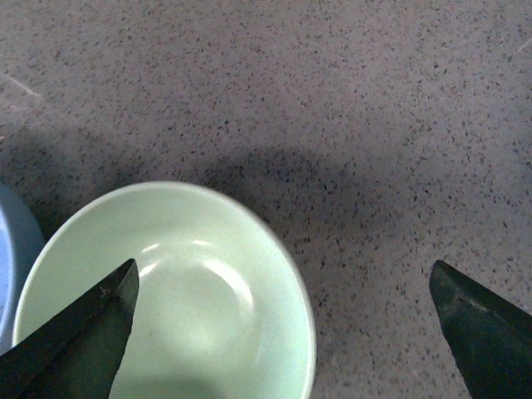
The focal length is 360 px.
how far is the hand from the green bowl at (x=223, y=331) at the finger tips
103 mm.
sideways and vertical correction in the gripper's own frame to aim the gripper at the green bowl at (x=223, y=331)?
Left: 20 mm / down: 89 mm.
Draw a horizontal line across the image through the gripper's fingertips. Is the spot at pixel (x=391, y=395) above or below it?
Below.
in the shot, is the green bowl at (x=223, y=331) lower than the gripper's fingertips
Yes.
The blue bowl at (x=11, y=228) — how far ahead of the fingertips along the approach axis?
51 mm.
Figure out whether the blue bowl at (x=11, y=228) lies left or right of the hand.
Left.
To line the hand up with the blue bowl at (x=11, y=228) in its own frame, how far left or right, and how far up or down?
Left: 113 mm / down: 24 mm.
